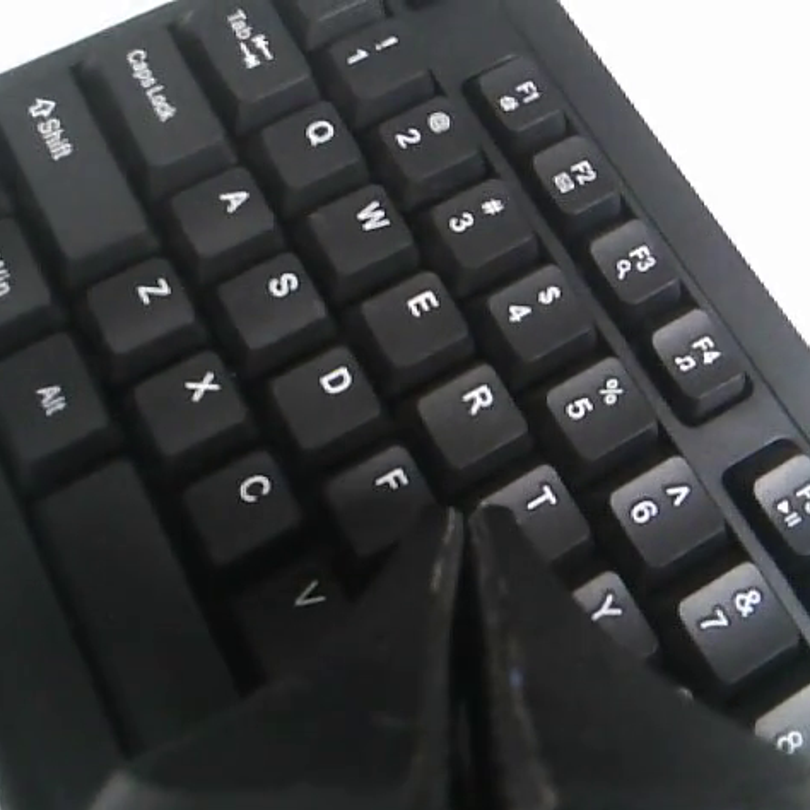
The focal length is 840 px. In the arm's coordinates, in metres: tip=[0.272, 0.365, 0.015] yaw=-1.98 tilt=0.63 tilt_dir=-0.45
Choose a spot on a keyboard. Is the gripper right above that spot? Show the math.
Keyboard: pixel (274, 277)
Going straight down, the gripper lands at: (461, 614)
Offset right in the picture ≈ -0.032 m
Offset up in the picture ≈ 0.054 m
Picture right, in the arm's axes = (cos(yaw), sin(yaw)) = (cos(-1.98), sin(-1.98)) = (-0.398, -0.917)
Picture up, in the arm's axes = (-sin(yaw), cos(yaw)) = (0.917, -0.398)
Move = offset right × picture right + offset up × picture up = -0.032 × (-0.398, -0.917) + 0.054 × (0.917, -0.398) = (0.062, 0.008) m
Goal = tip + move = (0.272, 0.365) + (0.062, 0.008) = (0.334, 0.373) m
Distance to move = √(0.062² + 0.008²) = 0.063 m
Lined up (within 0.02 m)? 0.063 ≥ 0.02, so no
